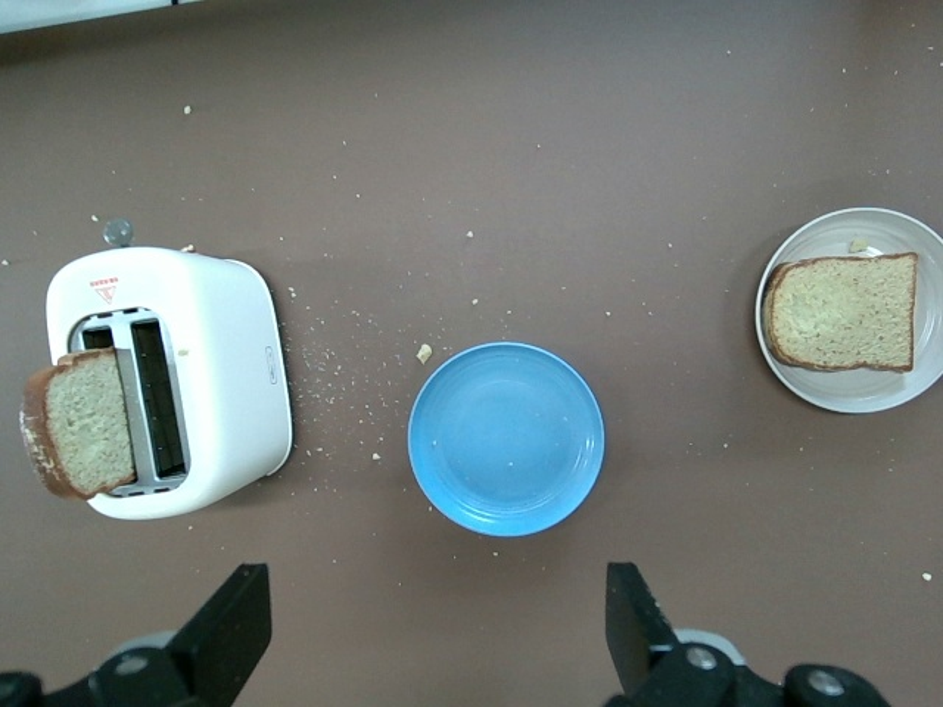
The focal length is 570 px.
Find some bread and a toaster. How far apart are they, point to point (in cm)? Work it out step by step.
Bread: at (74, 416), depth ≈ 40.7 cm
Toaster: at (187, 320), depth ≈ 44.9 cm
Gap across the image ≈ 9.5 cm
Depth gap = 44.9 - 40.7 = 4.2 cm
Total distance = √(gap across the image² + depth gap²) = √(9.5² + 4.2²) = 10.4 cm
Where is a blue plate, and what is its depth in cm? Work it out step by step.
Position in the image: (506, 420)
Edge pixels: (408, 438), (603, 438)
Size in pixels = 603 - 408 = 195 px
Actual size ≈ 19.6 cm
Depth = focal length × actual size / size in pixels = 570 × 19.6 / 195 = 57.3 cm
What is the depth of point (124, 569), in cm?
63.4
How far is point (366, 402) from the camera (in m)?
0.605
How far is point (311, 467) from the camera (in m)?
0.613
